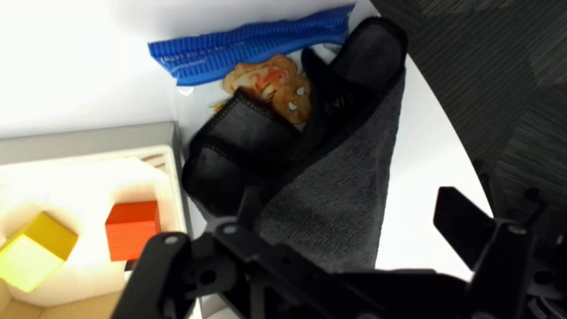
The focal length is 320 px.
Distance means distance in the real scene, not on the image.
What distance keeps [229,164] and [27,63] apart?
5.17 inches

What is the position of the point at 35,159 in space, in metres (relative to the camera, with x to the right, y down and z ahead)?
(-0.121, -0.001, 0.158)

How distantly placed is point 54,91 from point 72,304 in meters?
0.155

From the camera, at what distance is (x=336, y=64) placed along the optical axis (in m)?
0.225

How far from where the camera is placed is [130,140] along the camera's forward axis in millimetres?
184

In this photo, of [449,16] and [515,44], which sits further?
[515,44]

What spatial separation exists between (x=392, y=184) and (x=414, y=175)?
2.3 cm

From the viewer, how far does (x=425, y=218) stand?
0.317 m

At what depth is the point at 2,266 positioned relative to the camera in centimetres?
19.1

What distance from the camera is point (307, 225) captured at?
0.600 ft

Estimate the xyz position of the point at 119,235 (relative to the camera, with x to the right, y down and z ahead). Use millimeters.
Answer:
(-106, 48, 208)

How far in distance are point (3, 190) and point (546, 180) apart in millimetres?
1726

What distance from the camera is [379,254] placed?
1.041 ft

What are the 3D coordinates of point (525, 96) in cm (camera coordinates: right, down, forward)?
(88.3, -23.8, 119.9)

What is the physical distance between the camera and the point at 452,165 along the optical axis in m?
0.304

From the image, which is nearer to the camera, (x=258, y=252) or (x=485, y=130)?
(x=258, y=252)

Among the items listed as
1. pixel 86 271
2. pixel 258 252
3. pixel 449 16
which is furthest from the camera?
pixel 449 16

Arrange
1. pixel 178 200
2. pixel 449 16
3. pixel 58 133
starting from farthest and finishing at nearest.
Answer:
pixel 449 16 → pixel 58 133 → pixel 178 200

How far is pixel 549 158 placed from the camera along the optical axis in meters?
1.332

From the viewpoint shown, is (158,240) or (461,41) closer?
(158,240)

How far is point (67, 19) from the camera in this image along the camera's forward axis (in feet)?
0.627

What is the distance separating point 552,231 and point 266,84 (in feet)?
5.605

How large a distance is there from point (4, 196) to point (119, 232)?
0.076 m
